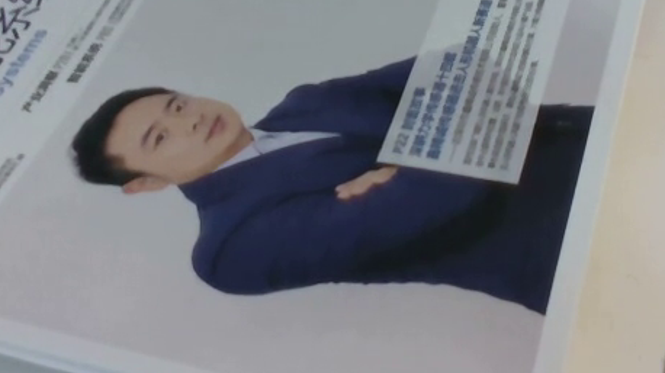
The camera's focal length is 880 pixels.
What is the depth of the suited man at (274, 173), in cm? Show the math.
True span ≈ 18.3 cm
Endpoints: (77, 162), (572, 191)
Apparent span = √((572 - 77)² + (191 - 162)²) = 496 px
Distance from the camera = focal length × true span / apparent span = 880 × 18.3 / 496 = 32.5 cm
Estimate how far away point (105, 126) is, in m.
0.35
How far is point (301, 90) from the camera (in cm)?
34.1
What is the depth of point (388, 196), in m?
0.30
